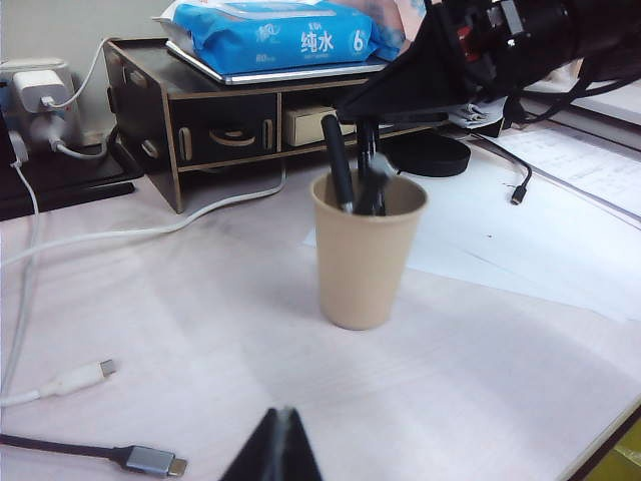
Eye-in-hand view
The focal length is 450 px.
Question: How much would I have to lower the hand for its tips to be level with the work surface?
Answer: About 137 mm.

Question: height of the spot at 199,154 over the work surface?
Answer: About 56 mm.

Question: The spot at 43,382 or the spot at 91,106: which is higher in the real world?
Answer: The spot at 91,106.

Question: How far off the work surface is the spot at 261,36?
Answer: About 149 mm.

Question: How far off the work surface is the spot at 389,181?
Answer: About 89 mm.

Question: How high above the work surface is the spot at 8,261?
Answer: About 0 mm.

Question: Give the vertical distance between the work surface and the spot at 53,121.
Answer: About 39 mm.

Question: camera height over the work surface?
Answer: About 222 mm.

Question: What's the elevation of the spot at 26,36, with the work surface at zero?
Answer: About 120 mm.

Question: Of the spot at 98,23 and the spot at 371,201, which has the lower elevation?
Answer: The spot at 371,201.

